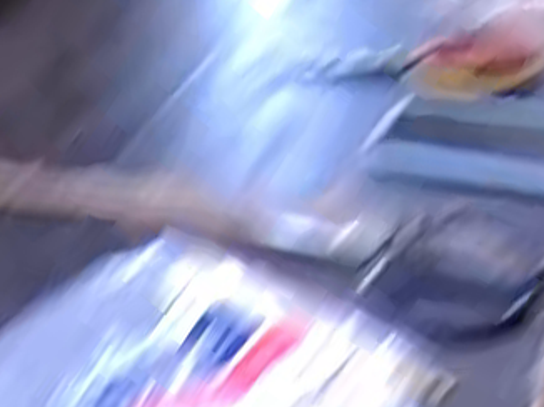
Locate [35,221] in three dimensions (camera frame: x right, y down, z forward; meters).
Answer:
(-0.159, 0.012, 0.738)

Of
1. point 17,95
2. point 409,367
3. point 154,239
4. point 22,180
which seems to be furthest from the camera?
point 17,95

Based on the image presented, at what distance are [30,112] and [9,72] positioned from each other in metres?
0.04

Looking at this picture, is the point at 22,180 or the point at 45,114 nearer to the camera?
the point at 22,180

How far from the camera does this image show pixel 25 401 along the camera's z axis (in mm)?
575

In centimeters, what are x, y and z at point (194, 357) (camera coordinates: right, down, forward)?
(-4.1, 8.1, 57.5)

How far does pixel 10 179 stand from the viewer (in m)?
0.77

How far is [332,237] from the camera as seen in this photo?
26.93 inches

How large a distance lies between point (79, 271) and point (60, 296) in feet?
0.08

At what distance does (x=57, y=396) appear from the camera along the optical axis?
1.861ft

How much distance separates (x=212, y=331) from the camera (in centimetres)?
59.1

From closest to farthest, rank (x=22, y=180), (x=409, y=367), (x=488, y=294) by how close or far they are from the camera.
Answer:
1. (x=409, y=367)
2. (x=488, y=294)
3. (x=22, y=180)

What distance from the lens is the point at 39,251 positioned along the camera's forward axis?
0.70 m

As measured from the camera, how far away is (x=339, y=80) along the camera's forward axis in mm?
875

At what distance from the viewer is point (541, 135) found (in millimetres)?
784

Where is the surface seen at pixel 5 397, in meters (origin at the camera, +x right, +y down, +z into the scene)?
(-0.143, 0.104, 0.584)

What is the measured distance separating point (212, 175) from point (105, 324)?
0.43 meters

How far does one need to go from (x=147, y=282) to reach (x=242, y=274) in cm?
5.7

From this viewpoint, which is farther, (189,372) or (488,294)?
(488,294)

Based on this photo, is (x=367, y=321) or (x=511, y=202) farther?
(x=511, y=202)

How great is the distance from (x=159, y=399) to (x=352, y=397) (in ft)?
0.31

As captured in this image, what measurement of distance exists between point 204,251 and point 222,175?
348 mm

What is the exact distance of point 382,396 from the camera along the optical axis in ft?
1.75
